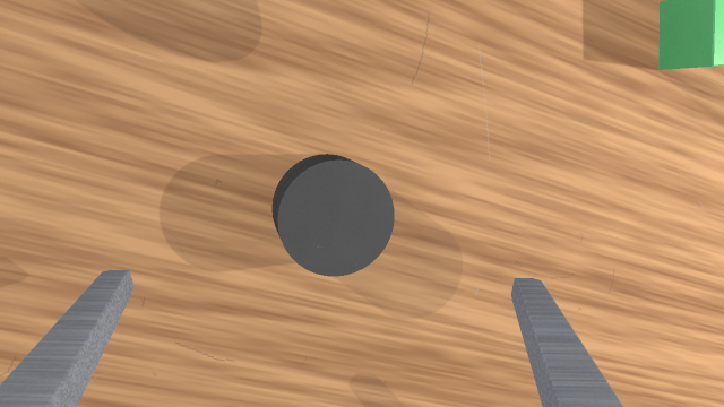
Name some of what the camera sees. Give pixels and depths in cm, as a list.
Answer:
- cube (691,34): 20.8 cm
- cylinder (333,215): 18.3 cm

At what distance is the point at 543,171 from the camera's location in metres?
0.222

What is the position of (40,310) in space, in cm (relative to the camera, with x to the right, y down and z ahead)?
(-10.7, 3.5, 18.6)

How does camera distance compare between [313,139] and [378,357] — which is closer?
[313,139]

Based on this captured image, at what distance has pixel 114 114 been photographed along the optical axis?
0.181 metres

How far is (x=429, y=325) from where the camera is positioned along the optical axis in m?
0.222

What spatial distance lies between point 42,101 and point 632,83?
0.214 meters

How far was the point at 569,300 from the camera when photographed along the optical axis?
236 millimetres

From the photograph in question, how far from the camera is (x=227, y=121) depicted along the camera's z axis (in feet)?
0.623

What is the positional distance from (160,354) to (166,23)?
113mm

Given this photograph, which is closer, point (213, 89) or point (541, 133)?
point (213, 89)

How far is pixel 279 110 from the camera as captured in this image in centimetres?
19.3

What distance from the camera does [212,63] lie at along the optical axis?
185 millimetres

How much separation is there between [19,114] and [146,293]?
69 mm

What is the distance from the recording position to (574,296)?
236 mm

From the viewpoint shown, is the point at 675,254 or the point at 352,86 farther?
the point at 675,254

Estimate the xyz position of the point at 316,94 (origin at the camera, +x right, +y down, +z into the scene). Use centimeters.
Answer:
(-1.6, -3.8, 19.5)

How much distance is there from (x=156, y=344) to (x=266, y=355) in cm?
3.9
